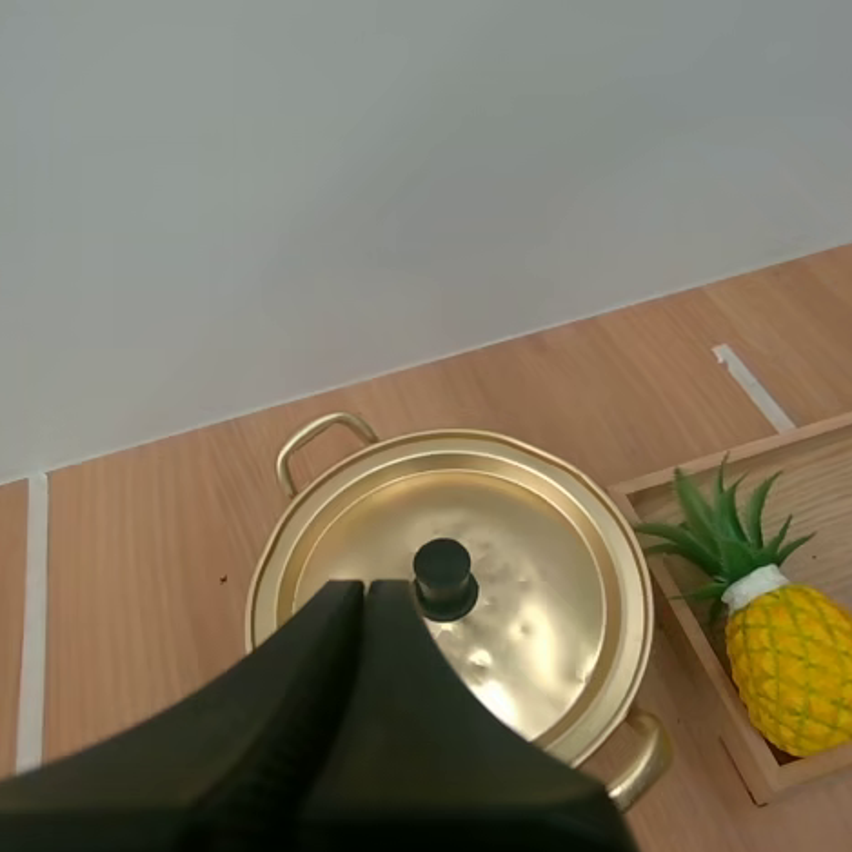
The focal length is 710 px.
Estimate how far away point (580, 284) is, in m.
0.479
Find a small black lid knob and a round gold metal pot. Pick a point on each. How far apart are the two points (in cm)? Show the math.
Small black lid knob: at (444, 576), depth: about 27.7 cm
Round gold metal pot: at (551, 545), depth: about 31.3 cm
Difference across the image: about 4.8 cm
Depth difference = 31.3 - 27.7 = 3.6 cm
Total distance = sqrt(difference across the image^2 + depth difference^2) = sqrt(4.8^2 + 3.6^2) = 6.0 cm
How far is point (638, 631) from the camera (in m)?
0.285
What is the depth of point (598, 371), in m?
0.470
